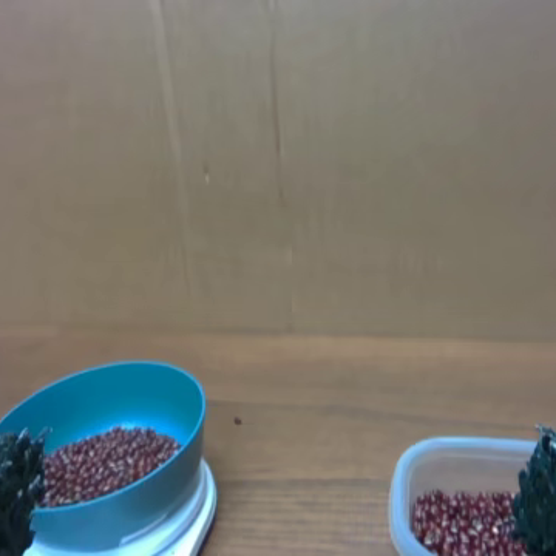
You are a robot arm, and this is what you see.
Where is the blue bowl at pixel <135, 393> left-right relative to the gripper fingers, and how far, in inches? left by 5.6
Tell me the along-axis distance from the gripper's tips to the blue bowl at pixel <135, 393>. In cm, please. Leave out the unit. 30.0
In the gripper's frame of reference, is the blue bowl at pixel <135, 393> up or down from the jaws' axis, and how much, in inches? down by 8.6
